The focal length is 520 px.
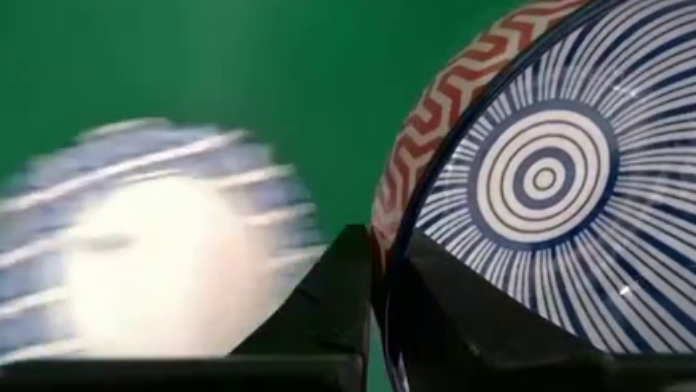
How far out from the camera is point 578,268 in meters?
0.148

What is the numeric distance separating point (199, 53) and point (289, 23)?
0.064 metres

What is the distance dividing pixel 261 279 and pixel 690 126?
243 mm

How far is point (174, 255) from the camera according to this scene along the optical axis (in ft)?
1.034

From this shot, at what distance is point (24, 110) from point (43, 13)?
0.066m

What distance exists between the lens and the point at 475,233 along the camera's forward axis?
14.0cm

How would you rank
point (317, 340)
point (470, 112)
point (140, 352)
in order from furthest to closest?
point (140, 352), point (470, 112), point (317, 340)

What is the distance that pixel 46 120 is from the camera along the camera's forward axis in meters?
0.319

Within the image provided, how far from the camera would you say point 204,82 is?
0.337 m

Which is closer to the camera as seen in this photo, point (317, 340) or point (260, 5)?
point (317, 340)

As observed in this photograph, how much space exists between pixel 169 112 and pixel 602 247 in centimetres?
27.1

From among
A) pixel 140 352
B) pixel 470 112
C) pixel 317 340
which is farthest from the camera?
pixel 140 352

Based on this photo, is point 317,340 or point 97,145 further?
point 97,145

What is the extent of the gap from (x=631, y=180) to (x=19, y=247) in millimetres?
324

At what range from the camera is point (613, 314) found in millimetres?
147

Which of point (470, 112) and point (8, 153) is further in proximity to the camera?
point (8, 153)

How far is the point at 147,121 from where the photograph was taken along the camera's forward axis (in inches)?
12.90

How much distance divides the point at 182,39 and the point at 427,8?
0.173 meters

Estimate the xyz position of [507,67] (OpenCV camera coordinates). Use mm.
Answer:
(26, -21, 85)

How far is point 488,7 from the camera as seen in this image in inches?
14.69

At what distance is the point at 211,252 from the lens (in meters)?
0.318

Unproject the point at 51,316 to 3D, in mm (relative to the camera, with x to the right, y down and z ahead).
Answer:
(-174, 70, 304)

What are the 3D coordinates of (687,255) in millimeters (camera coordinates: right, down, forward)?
(92, 16, 142)
